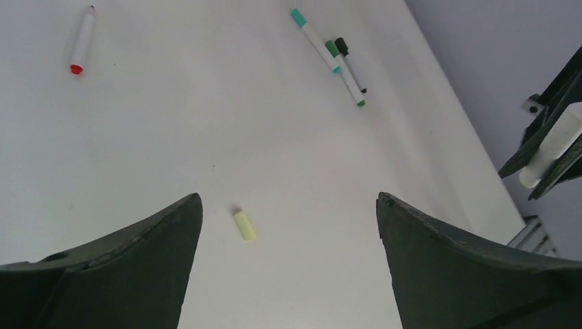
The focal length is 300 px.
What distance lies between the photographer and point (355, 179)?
414 mm

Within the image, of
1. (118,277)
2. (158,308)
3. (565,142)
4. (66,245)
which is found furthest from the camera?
(66,245)

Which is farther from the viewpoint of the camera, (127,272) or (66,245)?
(66,245)

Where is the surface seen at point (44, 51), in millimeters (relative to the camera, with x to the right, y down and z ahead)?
(-232, -107, 273)

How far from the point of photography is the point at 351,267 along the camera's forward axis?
35.7cm

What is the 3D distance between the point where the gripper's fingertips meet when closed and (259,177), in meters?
0.192

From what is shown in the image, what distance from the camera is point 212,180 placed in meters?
0.309

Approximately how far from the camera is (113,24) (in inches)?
12.45

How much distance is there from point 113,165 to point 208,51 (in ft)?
0.598

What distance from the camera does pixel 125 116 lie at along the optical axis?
0.288 metres

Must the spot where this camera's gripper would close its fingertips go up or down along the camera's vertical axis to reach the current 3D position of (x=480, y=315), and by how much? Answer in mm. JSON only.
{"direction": "down", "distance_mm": 18}

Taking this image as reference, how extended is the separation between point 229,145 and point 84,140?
0.136 metres

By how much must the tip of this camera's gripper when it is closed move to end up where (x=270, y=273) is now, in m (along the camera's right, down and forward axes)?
(-0.021, 0.095, 0.155)

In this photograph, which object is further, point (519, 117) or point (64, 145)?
point (519, 117)

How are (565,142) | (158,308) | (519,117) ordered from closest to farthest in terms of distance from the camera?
(158,308), (565,142), (519,117)

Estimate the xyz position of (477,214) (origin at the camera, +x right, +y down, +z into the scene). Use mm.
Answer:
(339, 89, 537)

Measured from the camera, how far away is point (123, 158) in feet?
0.897

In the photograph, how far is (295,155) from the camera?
0.375 metres

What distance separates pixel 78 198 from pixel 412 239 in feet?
0.863

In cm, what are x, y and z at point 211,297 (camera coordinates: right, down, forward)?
(-7.5, 12.1, 26.9)

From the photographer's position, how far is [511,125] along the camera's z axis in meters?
0.639

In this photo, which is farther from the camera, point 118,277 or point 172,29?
point 172,29

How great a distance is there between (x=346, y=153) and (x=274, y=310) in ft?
0.750

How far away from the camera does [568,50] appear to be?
54.6 centimetres

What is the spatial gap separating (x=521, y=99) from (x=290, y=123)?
0.542m

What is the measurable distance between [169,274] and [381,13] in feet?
2.235

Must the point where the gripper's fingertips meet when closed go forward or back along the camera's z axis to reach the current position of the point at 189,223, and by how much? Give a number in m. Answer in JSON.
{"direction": "back", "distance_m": 0.019}
